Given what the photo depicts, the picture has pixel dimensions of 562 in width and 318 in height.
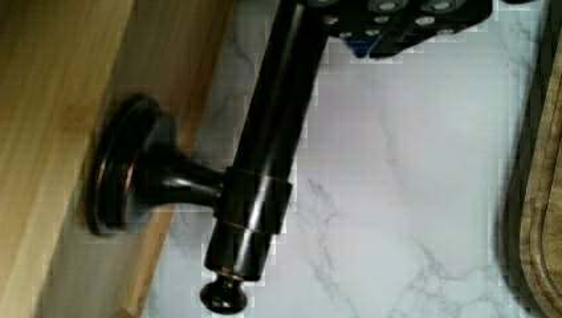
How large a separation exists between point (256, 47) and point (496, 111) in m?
0.149

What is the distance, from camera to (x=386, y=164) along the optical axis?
0.793 ft

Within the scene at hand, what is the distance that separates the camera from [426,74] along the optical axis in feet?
0.813

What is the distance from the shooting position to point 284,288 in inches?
9.14

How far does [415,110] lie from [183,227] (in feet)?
0.505

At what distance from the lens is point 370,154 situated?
0.795 ft

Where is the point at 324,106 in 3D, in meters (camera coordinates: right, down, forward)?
(0.022, -0.029, 0.245)

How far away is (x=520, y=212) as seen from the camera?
22.9 cm

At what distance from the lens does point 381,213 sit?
239 millimetres

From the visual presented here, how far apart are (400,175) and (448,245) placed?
0.048 metres

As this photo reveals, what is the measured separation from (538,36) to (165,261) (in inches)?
10.34

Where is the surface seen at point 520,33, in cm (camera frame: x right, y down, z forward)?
(14.3, -7.4, 25.1)

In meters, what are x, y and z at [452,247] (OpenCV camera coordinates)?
(0.095, 0.053, 0.237)

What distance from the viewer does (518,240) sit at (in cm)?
22.6

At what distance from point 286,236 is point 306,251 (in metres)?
0.014

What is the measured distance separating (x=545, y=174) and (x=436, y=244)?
0.231 feet

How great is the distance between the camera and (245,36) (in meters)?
0.250

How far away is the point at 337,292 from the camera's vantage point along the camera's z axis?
0.764ft
